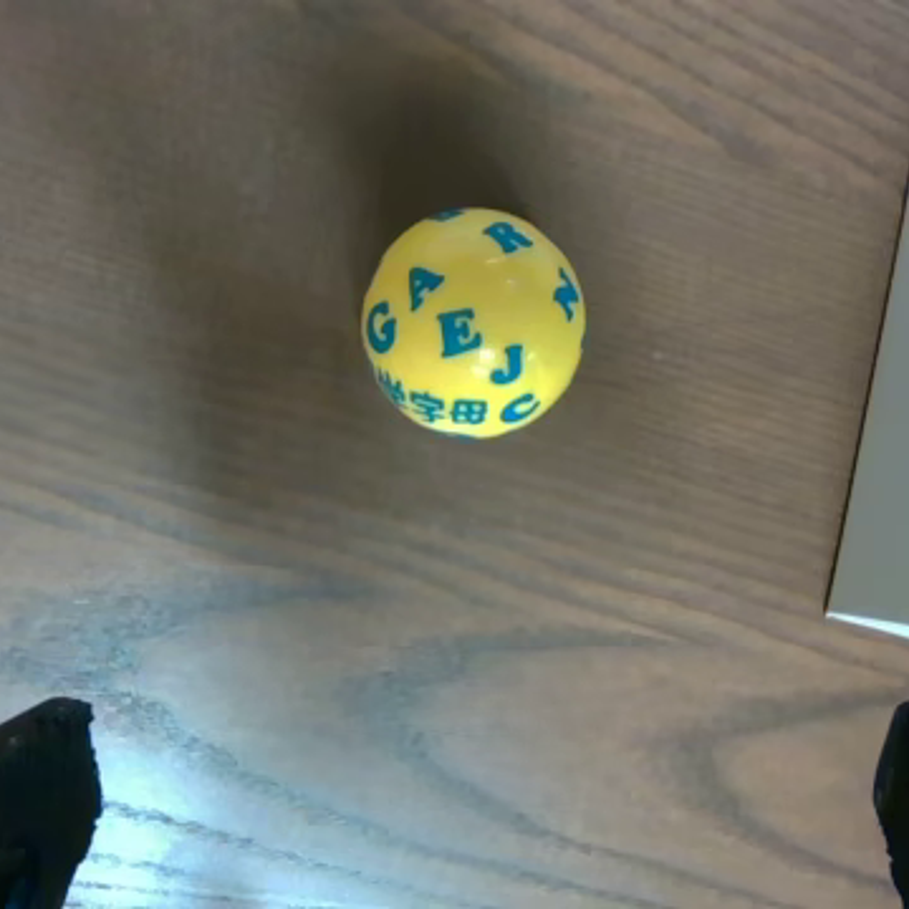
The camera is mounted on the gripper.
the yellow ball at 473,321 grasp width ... 6.1 centimetres
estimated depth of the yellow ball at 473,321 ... 21.3 centimetres
